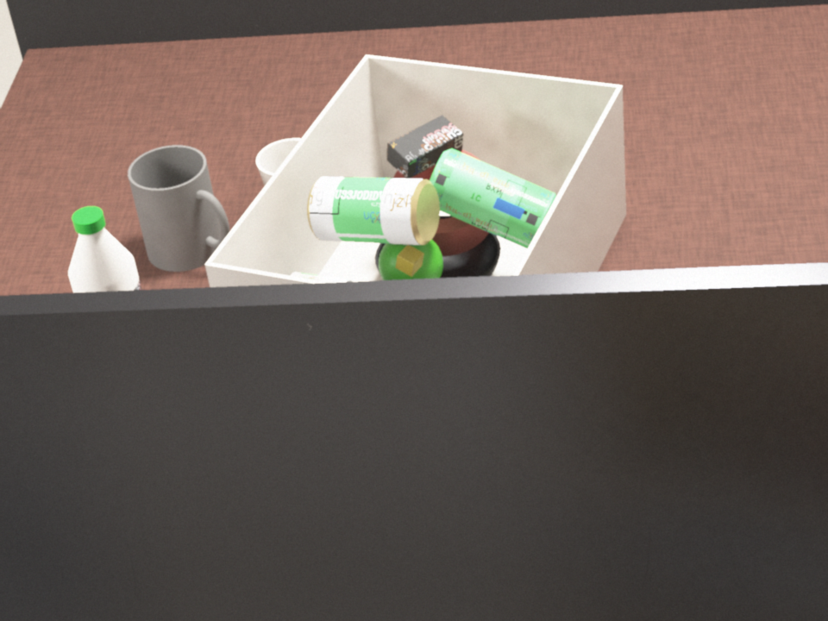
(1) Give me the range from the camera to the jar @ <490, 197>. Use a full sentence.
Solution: The distance between the lens and the jar @ <490, 197> is 1.78 metres.
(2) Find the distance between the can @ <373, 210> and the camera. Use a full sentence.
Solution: Measured from the camera, the can @ <373, 210> is 1.73 metres away.
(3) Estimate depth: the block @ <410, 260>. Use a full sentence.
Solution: The block @ <410, 260> appears at a camera distance of 1.74 metres.
